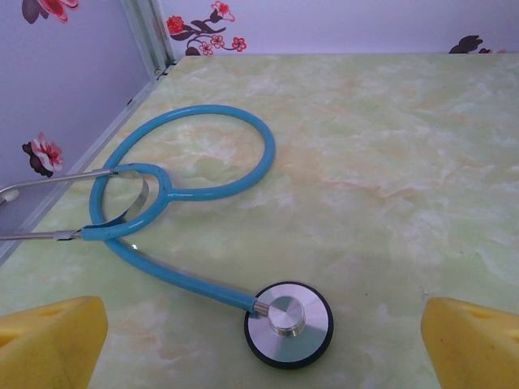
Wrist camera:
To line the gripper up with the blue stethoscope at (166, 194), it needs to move 0.067 meters to the left.
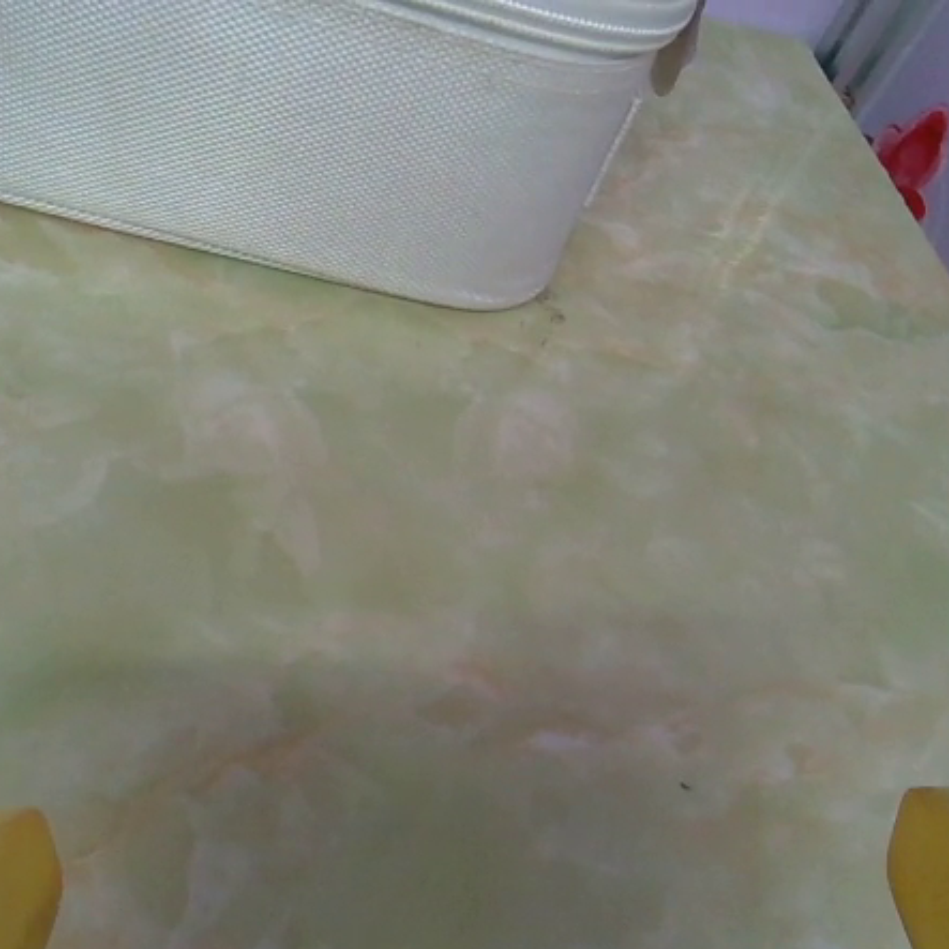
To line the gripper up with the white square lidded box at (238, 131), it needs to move 0.054 meters to the left.
